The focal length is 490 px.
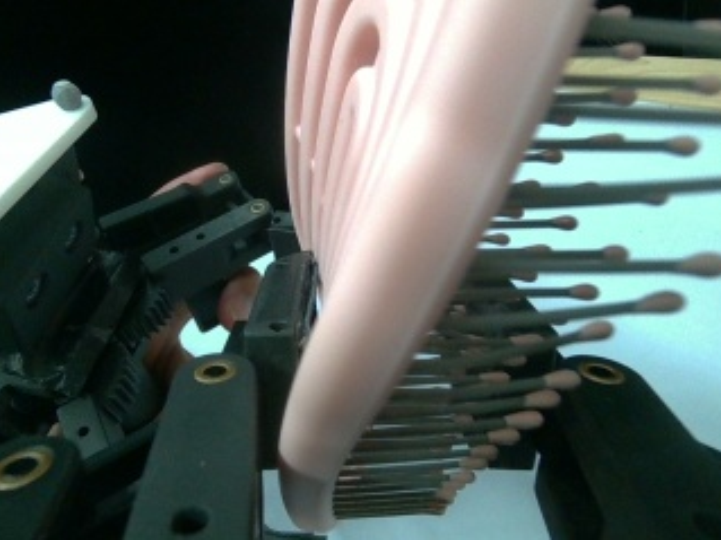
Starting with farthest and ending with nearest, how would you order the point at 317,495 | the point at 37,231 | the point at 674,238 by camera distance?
the point at 674,238 > the point at 37,231 > the point at 317,495

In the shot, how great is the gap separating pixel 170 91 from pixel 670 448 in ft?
3.204

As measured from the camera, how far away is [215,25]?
88.1 cm

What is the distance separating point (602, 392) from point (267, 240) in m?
0.133

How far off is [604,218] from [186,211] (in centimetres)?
27.2

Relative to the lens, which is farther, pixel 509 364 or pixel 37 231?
pixel 37 231

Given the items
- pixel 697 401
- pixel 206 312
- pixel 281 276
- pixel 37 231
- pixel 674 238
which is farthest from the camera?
pixel 674 238

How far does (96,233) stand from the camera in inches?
6.13

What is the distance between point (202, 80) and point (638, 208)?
81.7cm

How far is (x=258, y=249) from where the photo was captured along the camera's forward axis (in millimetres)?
181

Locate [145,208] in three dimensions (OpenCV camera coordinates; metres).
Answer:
(-0.076, -0.022, 0.168)

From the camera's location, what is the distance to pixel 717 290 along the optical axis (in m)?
0.265

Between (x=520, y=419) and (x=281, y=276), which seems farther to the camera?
(x=281, y=276)

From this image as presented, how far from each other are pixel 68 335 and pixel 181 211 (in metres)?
0.058

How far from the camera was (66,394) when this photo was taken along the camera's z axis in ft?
0.429

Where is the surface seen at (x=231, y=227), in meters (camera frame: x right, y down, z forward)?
(-0.045, -0.015, 0.170)

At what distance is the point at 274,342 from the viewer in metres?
0.076

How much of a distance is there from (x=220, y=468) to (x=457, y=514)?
21.1 cm

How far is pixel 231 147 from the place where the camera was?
3.238 ft

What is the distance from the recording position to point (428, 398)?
0.072m

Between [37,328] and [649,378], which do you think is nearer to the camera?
[37,328]

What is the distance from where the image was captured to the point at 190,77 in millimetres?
893

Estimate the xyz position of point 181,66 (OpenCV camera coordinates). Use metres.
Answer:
(-0.329, -0.374, 0.879)
